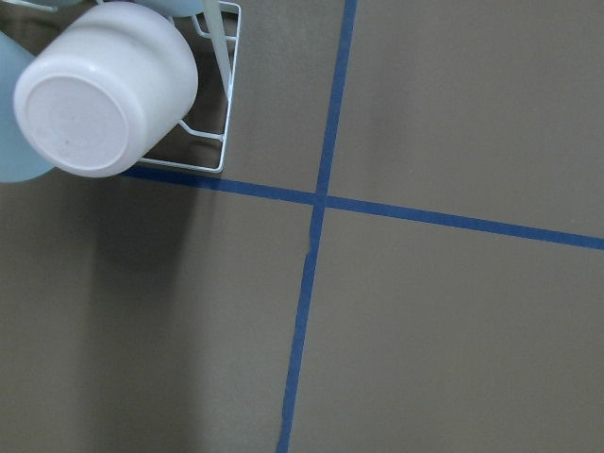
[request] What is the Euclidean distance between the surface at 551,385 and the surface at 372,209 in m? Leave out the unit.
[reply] 0.227
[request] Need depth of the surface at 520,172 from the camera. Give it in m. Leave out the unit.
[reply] 0.380
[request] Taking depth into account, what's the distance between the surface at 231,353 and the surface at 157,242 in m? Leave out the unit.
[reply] 0.109
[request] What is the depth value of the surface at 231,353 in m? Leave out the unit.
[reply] 0.356
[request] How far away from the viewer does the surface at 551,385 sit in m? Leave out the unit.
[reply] 0.387
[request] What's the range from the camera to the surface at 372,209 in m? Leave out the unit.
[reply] 0.365
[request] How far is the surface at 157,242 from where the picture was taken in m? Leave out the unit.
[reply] 0.348
